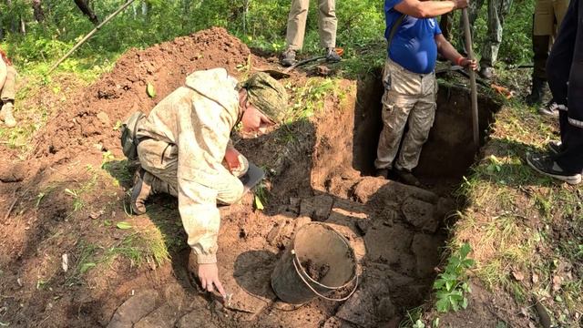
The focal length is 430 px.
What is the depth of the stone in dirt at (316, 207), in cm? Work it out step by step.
Endpoints: (299, 207), (332, 207)
Physical size ~ 33.0 cm
Apparent size = 332 - 299 = 33 px
Distance = focal length * physical size / apparent size = 430 * 33.0 / 33 = 430.0 cm
